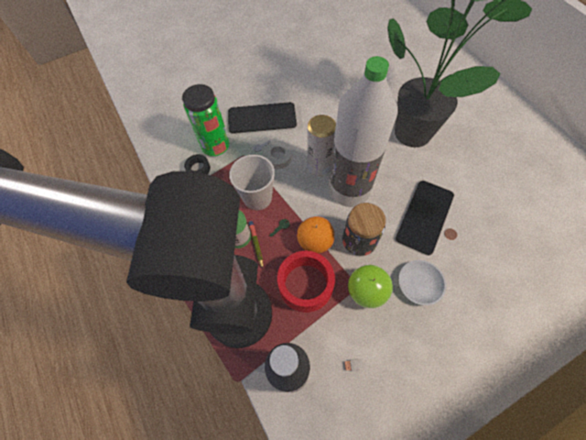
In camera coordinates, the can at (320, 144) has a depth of 662 mm.
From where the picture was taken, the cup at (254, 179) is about 729 mm away.
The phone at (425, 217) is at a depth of 703 mm.
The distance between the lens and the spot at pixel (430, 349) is 605 mm.
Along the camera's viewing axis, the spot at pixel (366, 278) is 592 mm out.
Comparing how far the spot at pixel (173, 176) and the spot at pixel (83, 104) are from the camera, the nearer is the spot at pixel (173, 176).
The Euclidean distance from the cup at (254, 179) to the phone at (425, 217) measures 347 mm.
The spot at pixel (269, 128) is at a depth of 812 mm.
